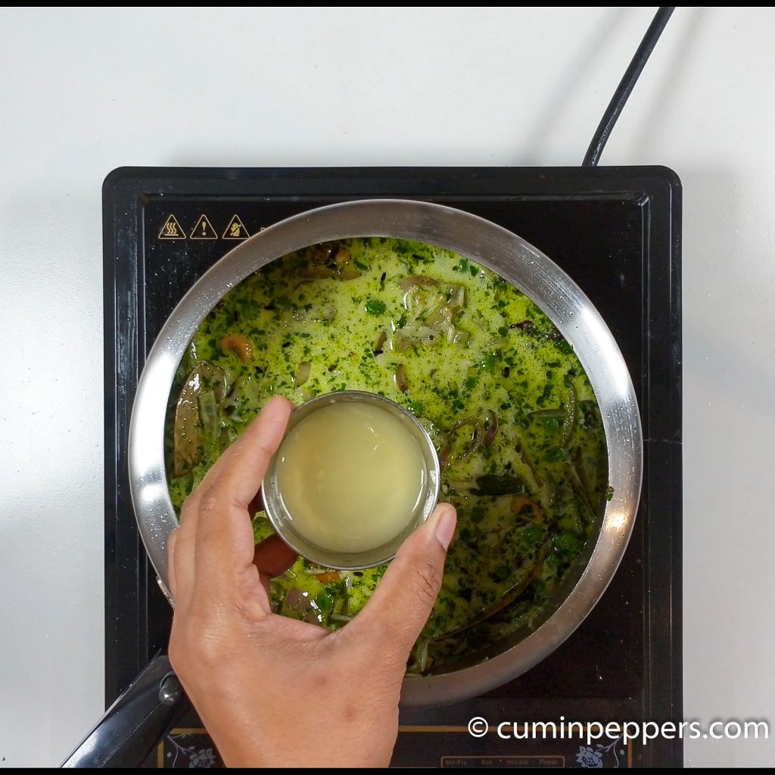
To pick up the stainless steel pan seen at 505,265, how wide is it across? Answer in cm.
Approx. 22.6 cm
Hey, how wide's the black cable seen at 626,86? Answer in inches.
Approx. 0.3 in
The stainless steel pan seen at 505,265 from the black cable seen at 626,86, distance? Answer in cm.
Approx. 14.1 cm
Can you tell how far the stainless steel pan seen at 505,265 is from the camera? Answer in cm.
Approx. 46.3 cm
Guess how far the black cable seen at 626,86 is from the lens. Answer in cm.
Approx. 53.1 cm
